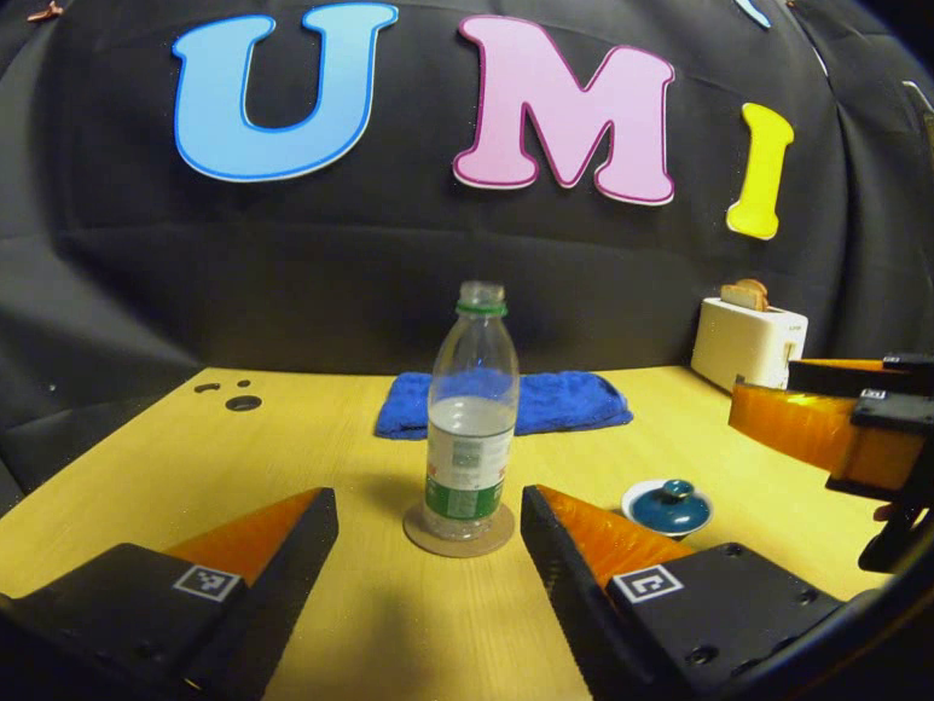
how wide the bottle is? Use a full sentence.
To fit around the bottle, the fingers should spread 5.7 centimetres.
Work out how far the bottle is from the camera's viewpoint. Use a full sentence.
The z-distance from the camera to the bottle is 23.6 centimetres.
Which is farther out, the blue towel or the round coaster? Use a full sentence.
Comparing the blue towel with the round coaster, the object at greater depth is the blue towel.
